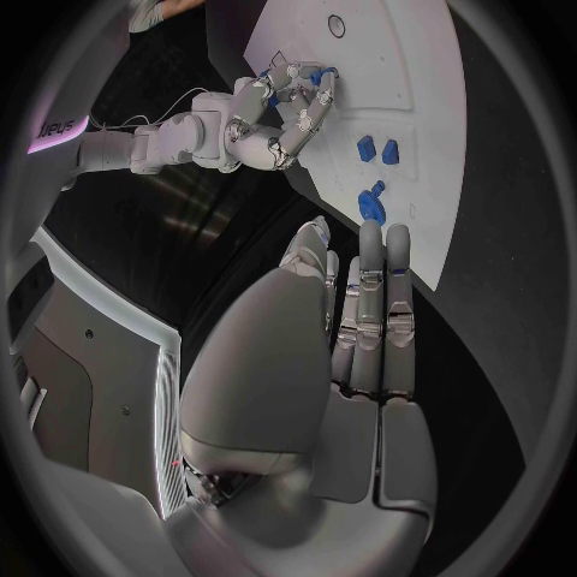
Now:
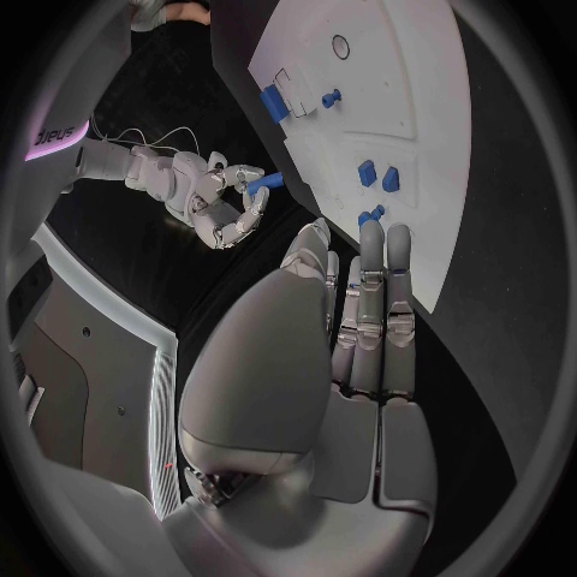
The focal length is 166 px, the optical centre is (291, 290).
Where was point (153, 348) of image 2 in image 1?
[156, 346]
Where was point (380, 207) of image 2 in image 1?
[380, 182]
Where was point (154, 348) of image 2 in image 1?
[157, 346]
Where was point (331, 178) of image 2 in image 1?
[330, 160]
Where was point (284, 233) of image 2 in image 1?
[284, 225]
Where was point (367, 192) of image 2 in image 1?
[366, 169]
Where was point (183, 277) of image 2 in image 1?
[184, 274]
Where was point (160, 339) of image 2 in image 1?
[163, 337]
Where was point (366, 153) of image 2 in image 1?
[364, 128]
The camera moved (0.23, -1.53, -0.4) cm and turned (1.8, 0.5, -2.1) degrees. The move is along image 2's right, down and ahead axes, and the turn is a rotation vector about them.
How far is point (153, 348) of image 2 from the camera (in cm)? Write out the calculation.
In image 1: (156, 346)
Lens distortion: too large to triangulate
Depth ~ 138.6 cm
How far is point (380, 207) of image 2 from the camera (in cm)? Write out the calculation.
In image 1: (380, 182)
Lens distortion: too large to triangulate
Depth ~ 19.0 cm
